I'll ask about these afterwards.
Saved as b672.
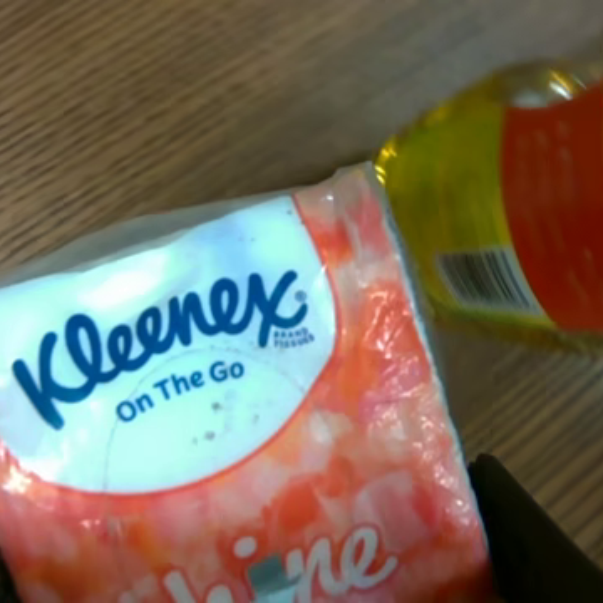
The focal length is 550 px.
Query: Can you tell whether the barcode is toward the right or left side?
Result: right
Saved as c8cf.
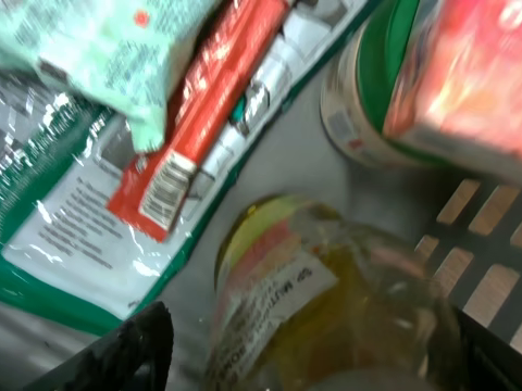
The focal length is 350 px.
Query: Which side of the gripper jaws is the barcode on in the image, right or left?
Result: left
